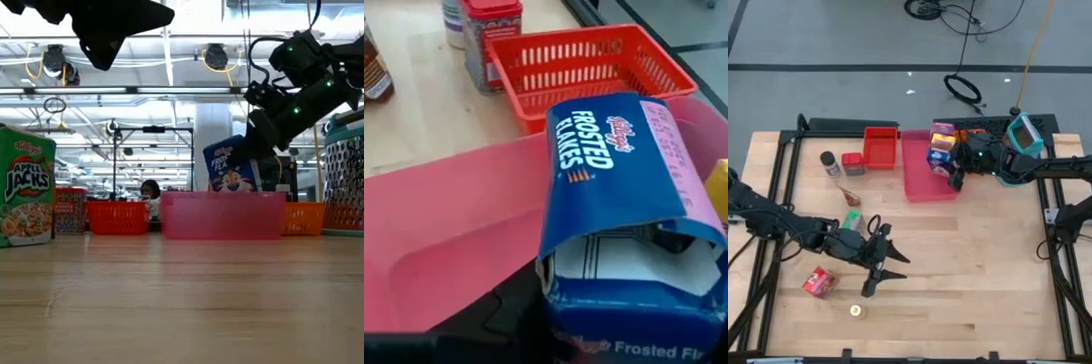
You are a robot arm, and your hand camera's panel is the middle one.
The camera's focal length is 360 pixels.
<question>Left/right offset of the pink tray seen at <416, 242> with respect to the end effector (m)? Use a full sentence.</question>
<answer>Measured left/right from the fingertips, the pink tray seen at <416, 242> sits 0.121m left.</answer>
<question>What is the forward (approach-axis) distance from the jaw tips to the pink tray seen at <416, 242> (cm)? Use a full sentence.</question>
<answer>Measured along the approach axis, the fingertips are short of the pink tray seen at <416, 242> by 11.5cm.</answer>
